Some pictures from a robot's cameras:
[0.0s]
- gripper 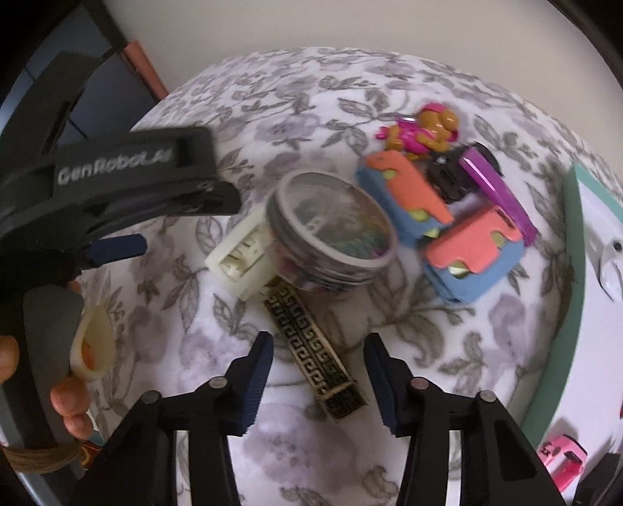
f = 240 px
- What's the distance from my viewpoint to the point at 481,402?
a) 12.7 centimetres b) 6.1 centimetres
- b
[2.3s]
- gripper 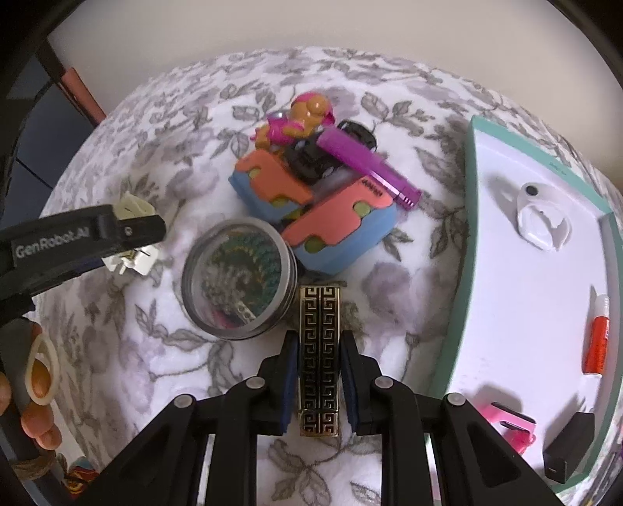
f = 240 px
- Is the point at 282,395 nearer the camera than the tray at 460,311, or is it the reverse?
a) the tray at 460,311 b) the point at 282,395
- b
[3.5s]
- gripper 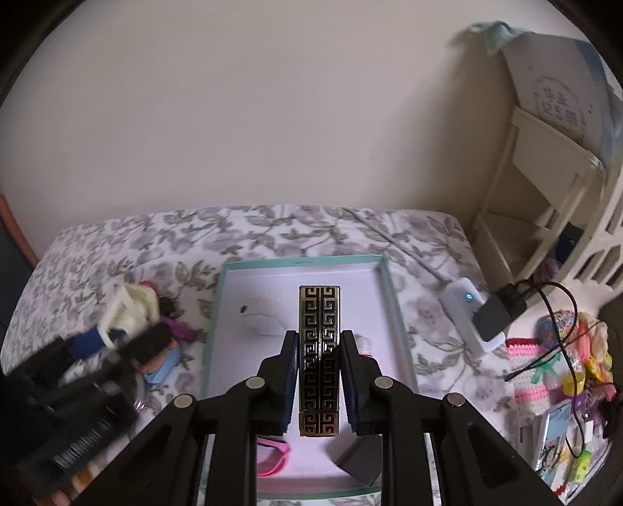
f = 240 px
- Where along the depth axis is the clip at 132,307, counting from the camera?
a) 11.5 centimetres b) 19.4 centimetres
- a
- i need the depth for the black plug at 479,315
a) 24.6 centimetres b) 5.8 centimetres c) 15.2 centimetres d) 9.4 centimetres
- a
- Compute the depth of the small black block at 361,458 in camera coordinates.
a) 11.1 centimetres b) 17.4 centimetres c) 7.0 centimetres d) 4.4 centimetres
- b
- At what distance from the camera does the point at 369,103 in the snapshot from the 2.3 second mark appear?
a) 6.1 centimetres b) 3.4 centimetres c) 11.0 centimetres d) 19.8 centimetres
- d
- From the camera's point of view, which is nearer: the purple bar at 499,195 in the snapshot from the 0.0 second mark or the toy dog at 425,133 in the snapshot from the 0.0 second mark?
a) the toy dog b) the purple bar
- b
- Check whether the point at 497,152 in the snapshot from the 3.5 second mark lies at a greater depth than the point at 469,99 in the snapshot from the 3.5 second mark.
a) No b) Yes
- b
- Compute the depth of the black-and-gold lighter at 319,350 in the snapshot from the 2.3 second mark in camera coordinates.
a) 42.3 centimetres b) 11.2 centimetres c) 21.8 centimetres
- b
